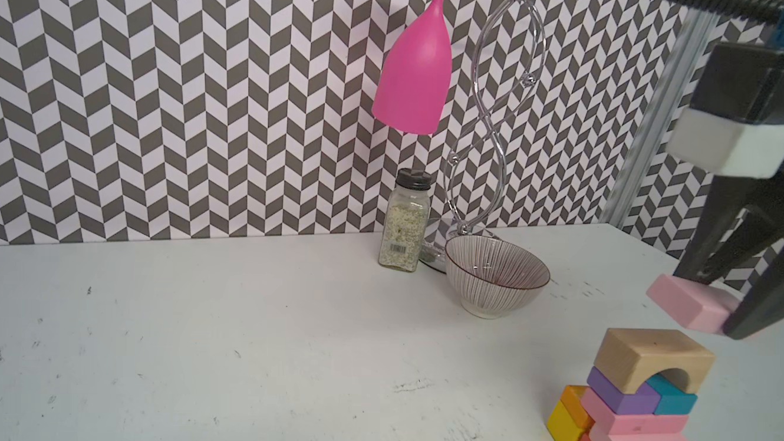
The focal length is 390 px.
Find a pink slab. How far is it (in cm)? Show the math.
Pixel: (685, 308)
Opposite edges: (686, 328), (696, 283)
Size in pixels = √((696 - 686)² + (328 - 283)²) = 46 px
Real size ≈ 2.8 cm
Depth = focal length × real size / size in pixels = 390 × 2.8 / 46 = 23.7 cm
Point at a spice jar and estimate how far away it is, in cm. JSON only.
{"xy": [404, 227], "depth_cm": 48.7}
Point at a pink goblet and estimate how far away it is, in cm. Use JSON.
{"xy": [415, 73], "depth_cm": 43.1}
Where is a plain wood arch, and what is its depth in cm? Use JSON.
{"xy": [651, 355], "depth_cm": 25.0}
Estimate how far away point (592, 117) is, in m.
0.719
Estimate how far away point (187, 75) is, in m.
0.459
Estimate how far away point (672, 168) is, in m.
0.751
